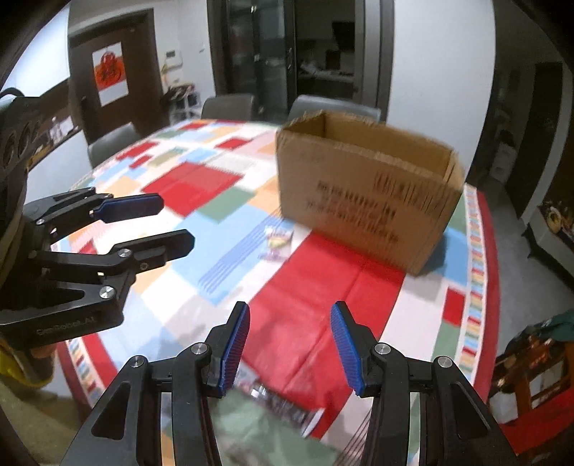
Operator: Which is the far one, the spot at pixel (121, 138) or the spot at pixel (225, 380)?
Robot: The spot at pixel (121, 138)
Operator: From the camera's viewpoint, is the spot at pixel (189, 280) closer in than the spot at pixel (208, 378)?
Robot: No
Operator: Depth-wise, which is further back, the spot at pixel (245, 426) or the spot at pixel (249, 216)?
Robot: The spot at pixel (249, 216)
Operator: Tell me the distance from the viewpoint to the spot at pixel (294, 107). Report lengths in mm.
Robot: 742 mm
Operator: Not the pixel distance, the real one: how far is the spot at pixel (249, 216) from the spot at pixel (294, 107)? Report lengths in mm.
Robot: 620 mm
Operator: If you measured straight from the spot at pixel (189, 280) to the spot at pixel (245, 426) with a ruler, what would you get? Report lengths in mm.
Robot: 207 mm
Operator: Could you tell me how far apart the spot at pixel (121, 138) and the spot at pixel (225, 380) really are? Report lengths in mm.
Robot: 1509 mm
